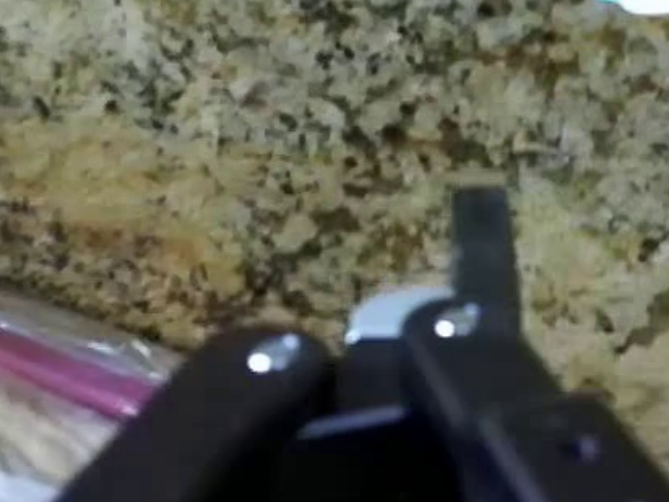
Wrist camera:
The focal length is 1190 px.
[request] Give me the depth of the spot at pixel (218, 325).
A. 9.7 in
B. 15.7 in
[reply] B
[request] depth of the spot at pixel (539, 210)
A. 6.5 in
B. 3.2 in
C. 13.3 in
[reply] C
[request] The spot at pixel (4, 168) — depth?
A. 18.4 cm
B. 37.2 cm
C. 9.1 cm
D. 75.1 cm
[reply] B
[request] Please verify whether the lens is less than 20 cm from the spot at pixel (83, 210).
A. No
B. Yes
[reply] A
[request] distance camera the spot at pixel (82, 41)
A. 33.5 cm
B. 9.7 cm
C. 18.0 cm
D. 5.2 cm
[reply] A
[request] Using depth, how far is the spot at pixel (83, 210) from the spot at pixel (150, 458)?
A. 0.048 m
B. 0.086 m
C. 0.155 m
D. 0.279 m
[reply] D
